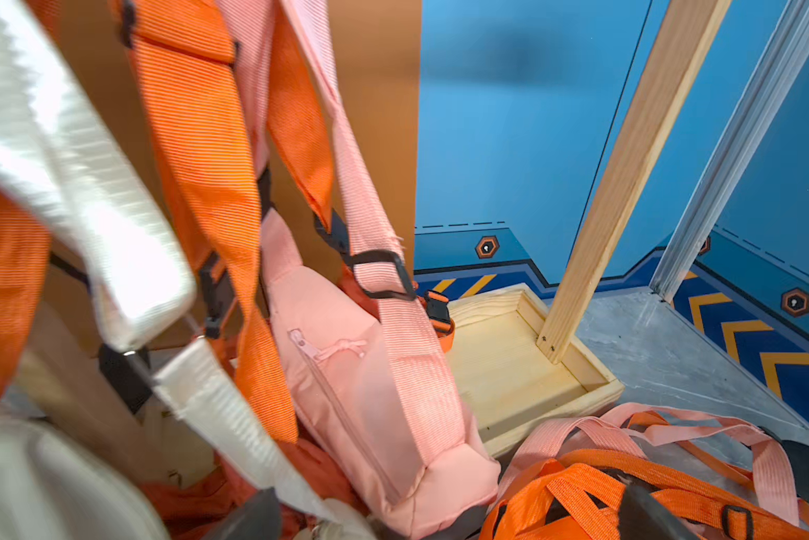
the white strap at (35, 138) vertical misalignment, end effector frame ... Up: 8.2 cm.
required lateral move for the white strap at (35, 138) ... Left.
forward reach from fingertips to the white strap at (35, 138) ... 8.2 cm.
